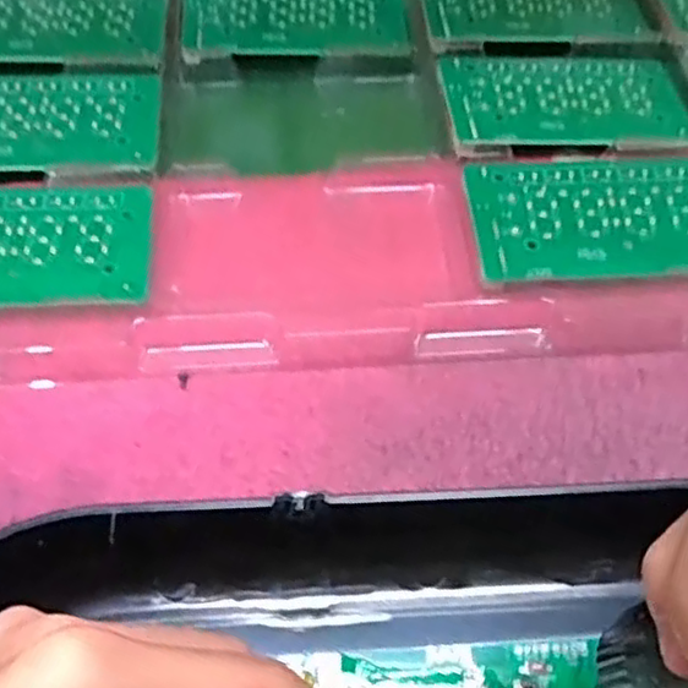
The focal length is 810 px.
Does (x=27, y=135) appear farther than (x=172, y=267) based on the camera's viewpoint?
Yes

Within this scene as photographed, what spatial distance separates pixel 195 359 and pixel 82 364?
0.040 m

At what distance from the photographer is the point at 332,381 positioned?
0.291 metres

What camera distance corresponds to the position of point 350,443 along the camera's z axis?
0.279 meters

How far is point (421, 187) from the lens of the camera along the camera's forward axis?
0.336 m

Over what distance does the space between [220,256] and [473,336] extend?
0.101 metres

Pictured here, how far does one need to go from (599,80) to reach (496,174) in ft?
0.270

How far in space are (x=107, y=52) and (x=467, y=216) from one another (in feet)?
0.611

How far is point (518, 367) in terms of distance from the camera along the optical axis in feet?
0.965

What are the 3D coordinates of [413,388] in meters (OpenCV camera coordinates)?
(0.025, 0.016, 0.291)

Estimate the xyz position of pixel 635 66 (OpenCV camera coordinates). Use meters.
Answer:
(0.134, -0.128, 0.378)

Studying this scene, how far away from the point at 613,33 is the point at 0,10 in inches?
11.46

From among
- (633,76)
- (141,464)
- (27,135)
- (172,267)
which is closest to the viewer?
(141,464)

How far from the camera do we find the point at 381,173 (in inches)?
13.50

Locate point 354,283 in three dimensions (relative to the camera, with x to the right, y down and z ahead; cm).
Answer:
(0.4, -2.3, 31.1)

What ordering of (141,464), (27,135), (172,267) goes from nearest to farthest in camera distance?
1. (141,464)
2. (172,267)
3. (27,135)

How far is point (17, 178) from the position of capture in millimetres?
328

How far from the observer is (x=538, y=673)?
23.3 centimetres

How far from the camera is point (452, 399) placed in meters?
0.289

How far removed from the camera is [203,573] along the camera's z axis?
0.251 metres

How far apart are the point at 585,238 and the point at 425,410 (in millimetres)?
96

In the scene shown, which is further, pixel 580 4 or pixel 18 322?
pixel 580 4

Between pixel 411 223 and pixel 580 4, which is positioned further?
pixel 580 4
